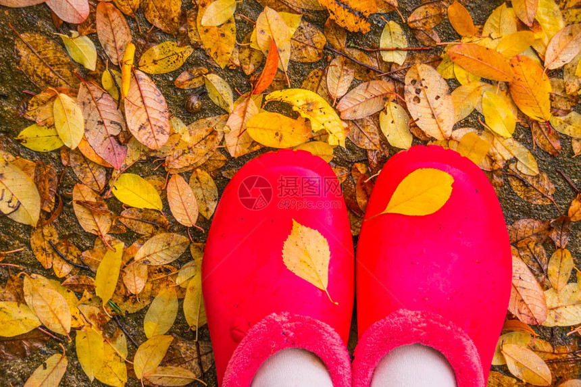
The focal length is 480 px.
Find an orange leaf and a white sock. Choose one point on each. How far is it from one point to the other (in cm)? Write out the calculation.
Orange leaf: at (482, 61), depth ≈ 36.9 cm
White sock: at (413, 369), depth ≈ 32.0 cm
Gap across the image ≈ 23.0 cm
Depth gap = 36.9 - 32.0 = 4.9 cm
Distance = √(gap across the image² + depth gap²) = √(23.0² + 4.9²) = 23.5 cm
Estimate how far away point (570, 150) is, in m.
0.383
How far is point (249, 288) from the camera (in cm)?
35.0
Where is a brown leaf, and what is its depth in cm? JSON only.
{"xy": [102, 123], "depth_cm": 35.4}
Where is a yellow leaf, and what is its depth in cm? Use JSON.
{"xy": [308, 255], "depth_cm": 34.6}
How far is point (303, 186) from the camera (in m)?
0.354
